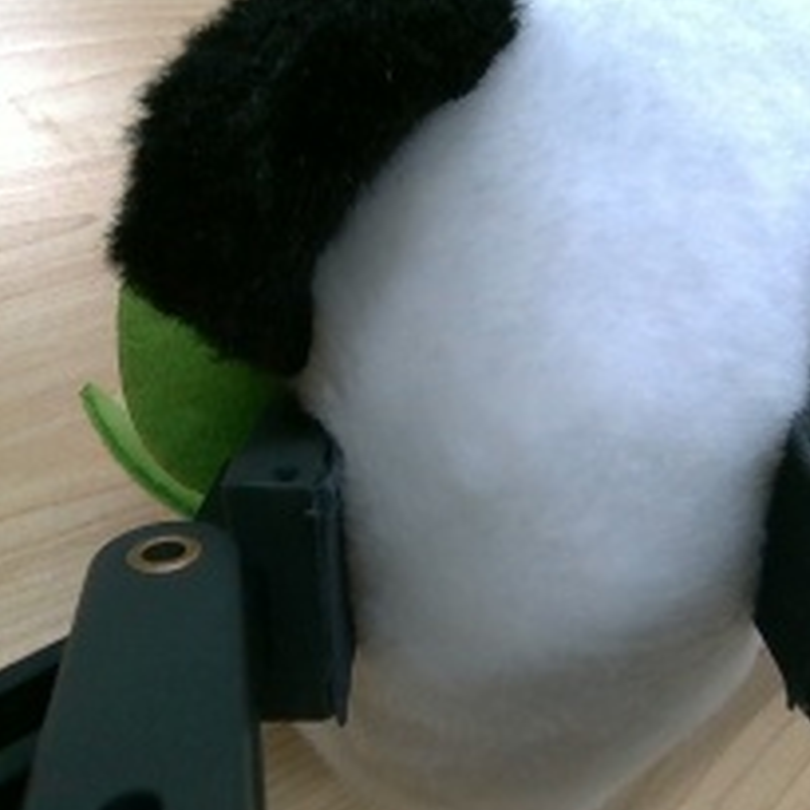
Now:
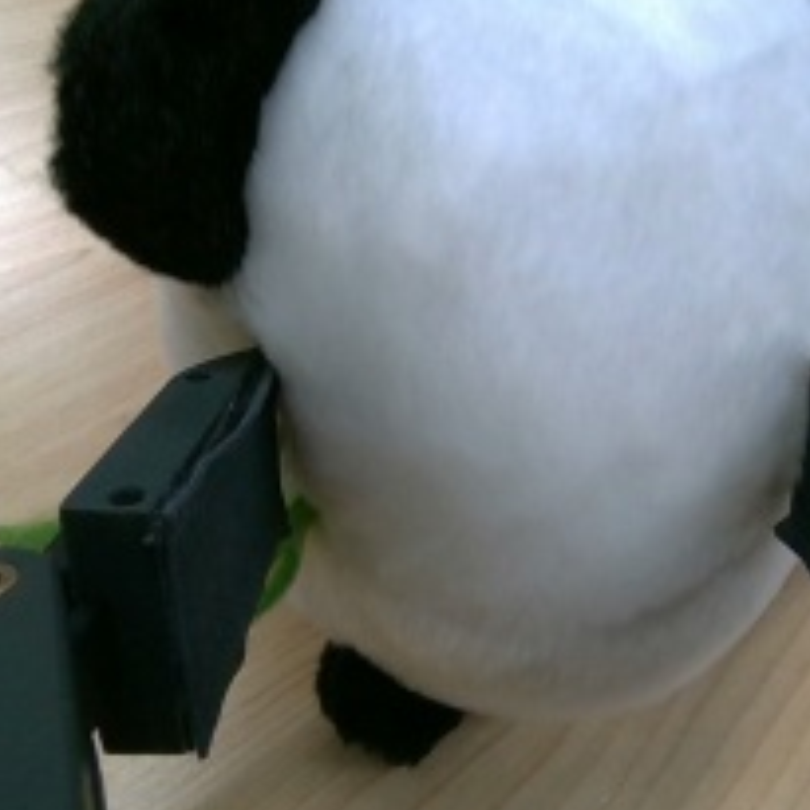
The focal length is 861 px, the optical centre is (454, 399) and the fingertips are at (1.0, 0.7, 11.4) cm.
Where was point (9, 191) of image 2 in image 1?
[17, 137]
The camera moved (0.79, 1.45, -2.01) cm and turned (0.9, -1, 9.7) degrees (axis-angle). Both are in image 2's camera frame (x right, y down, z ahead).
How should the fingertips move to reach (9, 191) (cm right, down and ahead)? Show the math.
Same point in image 1: (17, 137)
Lens distortion: small
Corrected for the turn = (17, 137) rotated by (-0.9, 1, -9.7) degrees = (1, 229)
Disparity in y = 229 - 191 = 38 px
Pixels from centre = 229 - 399 = -170 px
Depth = (focal length · move down - pixels from centre · move ahead) / disparity = (861 · 1.45 - (-170) · (-2.01)) / 38 = (1248.45 - 341.7) / 38 = 906.75 / 38 = 23.9 cm
Right of the camera = (x - centre x) · depth / focal length = (9 - 454) · 23.9 / 861 = -12.4 cm
Down from the camera = (y - centre y) · depth / focal length = (191 - 399) · 23.9 / 861 = -5.8 cm
From the fingertips = (right, down, depth) - fingertips = (-12.4, -5.8, 23.9) - (1.0, 0.7, 11.4) = (-13.4, -6.5, 12.5) cm
Would the fingertips close on that exact spot? no
